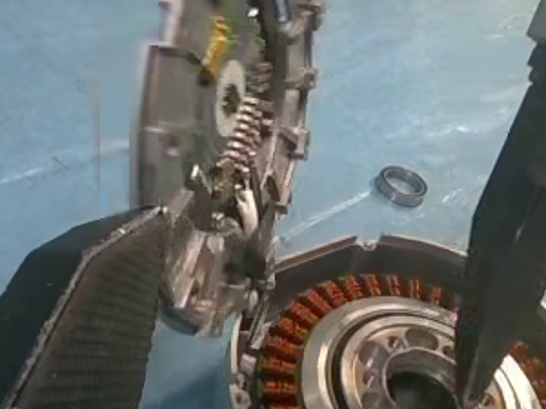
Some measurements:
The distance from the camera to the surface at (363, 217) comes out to 26.8 cm.
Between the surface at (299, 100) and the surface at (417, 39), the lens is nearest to the surface at (299, 100).
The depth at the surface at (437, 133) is 33.6 cm.
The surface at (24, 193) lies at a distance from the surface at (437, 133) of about 19.2 cm.
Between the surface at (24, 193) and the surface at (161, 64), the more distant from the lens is the surface at (24, 193).
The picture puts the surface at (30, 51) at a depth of 29.6 cm.
